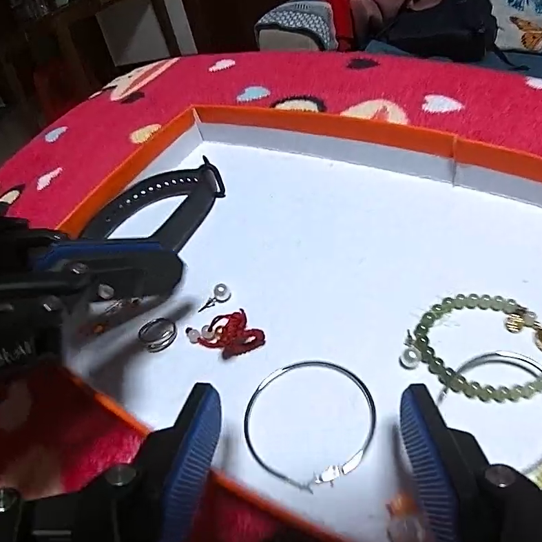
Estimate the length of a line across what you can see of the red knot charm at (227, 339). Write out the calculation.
Actual size ≈ 1.9 cm
Edge pixels: (217, 315), (234, 356)
Size in pixels = √((234 − 217)² + (356 − 315)²) = 44 px
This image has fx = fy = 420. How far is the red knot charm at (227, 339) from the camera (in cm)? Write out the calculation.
Depth = focal length × actual size ÷ size in pixels = 420 × 1.9 ÷ 44 = 18.1 cm
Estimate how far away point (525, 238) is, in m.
0.191
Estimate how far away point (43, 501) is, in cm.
6.8
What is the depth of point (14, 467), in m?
0.150
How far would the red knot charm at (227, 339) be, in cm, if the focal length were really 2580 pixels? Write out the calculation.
Depth = focal length × actual size ÷ size in pixels = 2580 × 1.9 ÷ 44 = 111.4 cm
